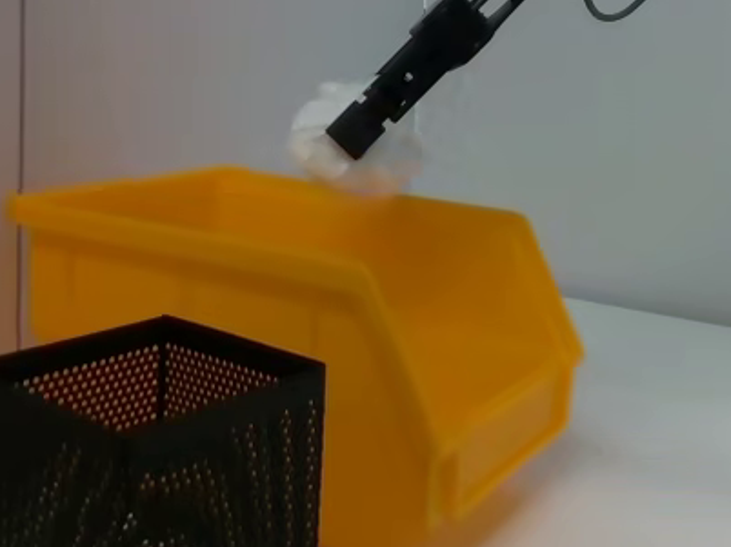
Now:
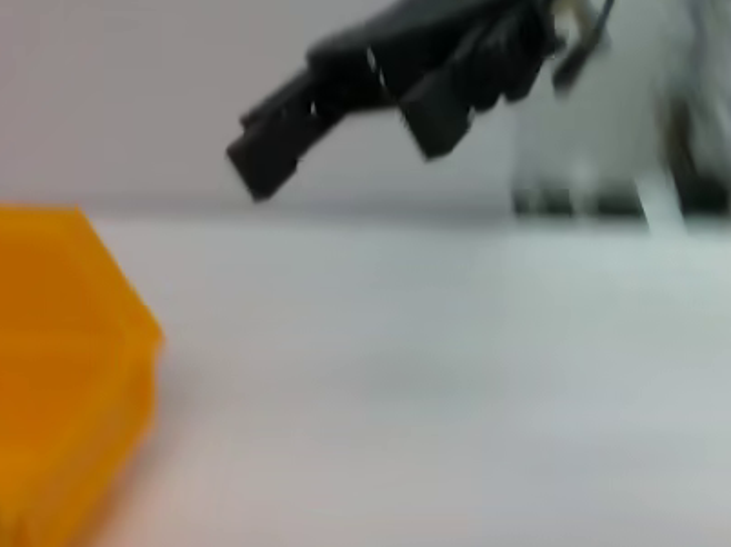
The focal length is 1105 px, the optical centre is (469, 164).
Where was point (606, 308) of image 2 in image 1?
out of view
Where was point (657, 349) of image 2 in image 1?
out of view
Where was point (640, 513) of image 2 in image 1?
out of view
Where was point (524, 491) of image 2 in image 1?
out of view
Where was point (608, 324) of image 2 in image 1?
out of view
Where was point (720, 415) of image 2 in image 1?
out of view
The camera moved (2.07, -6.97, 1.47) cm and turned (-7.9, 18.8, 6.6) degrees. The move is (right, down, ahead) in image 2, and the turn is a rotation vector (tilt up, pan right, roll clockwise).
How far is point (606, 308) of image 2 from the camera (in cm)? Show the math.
Match in image 1: out of view, so can't triangulate
Depth by eye ≈ 71.8 cm
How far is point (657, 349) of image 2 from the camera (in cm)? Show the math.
Match in image 1: out of view, so can't triangulate
Depth by eye ≈ 65.8 cm
